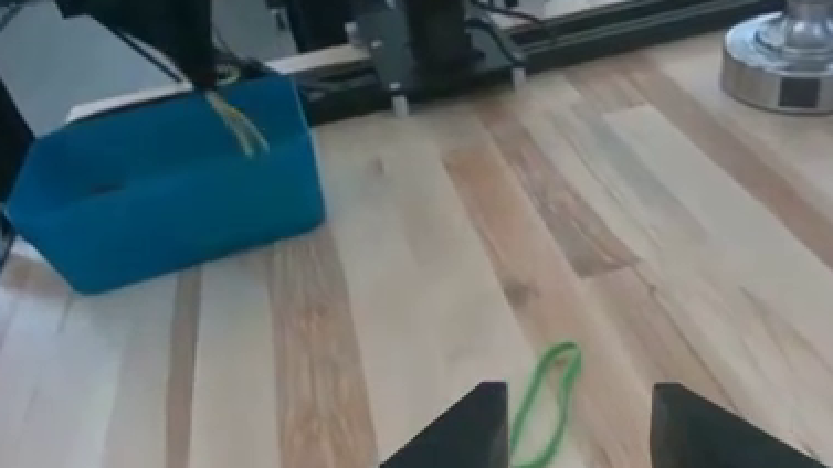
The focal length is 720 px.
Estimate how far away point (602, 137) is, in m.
0.544
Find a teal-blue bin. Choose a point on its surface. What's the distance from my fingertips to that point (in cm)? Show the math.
Where the fingertips would meet: pixel (582, 406), depth ≈ 10.9 cm
Teal-blue bin: pixel (144, 199), depth ≈ 43.2 cm
Forward = object depth − fingertip depth = 43.2 − 10.9 = 32.3 cm
Right of the fingertips ≈ -23.4 cm
Down from the fingertips ≈ -7.0 cm
Total distance = √(forward² + right² + down²) = √(32.3² + (-23.4)² + (-7.0)²) = 40.5 cm
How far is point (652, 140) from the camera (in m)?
0.533
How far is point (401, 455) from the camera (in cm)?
7.8
